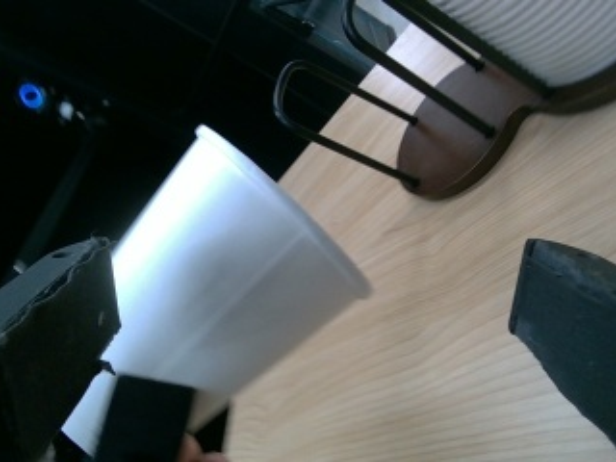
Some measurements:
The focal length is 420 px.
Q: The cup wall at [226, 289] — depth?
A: 4.6 in
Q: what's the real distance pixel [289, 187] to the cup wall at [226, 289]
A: 19.5 in
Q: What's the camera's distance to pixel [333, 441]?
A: 12.1 in
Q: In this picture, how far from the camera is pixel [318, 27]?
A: 60.1 in
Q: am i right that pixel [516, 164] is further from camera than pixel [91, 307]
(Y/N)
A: Y
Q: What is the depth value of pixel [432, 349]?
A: 10.2 in
